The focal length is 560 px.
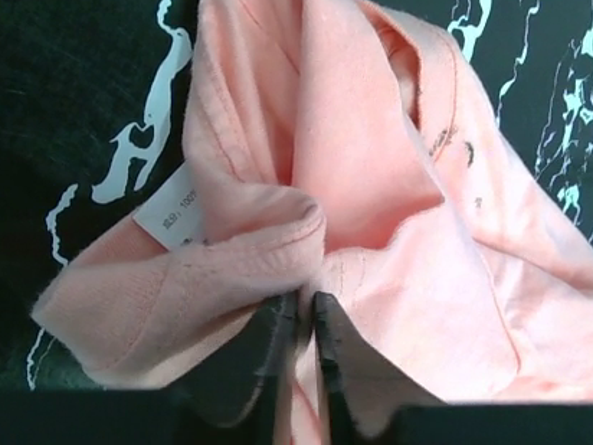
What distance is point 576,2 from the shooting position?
0.28 meters

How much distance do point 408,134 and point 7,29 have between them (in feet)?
0.36

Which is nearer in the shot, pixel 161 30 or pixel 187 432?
pixel 187 432

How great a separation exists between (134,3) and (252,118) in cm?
4.2

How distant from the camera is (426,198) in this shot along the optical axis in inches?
7.26

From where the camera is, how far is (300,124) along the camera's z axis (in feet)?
0.50

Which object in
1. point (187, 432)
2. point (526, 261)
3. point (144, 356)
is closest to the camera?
point (187, 432)

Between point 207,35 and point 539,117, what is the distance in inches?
7.54

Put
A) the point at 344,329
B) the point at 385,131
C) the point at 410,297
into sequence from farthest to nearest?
the point at 410,297 → the point at 385,131 → the point at 344,329

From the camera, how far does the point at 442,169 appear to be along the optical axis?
0.689 ft

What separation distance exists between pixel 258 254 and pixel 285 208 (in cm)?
1.5

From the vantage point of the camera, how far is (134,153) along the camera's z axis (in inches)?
5.99

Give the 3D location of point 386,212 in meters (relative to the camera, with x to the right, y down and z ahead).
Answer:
(0.028, -0.003, 0.177)

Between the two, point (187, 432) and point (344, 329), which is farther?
point (344, 329)

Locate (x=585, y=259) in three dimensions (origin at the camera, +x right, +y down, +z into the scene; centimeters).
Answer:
(15.4, 2.0, 29.3)

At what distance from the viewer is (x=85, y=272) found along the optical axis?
13.8 cm

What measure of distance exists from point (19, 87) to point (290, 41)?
69 millimetres

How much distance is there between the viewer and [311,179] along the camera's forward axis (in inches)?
6.17

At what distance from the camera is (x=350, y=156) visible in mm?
163

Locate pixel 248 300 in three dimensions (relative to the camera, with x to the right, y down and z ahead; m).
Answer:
(-0.012, 0.019, 0.138)

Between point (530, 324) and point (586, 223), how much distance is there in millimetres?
110

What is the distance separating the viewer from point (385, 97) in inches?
6.51

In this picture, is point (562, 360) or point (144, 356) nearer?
point (144, 356)
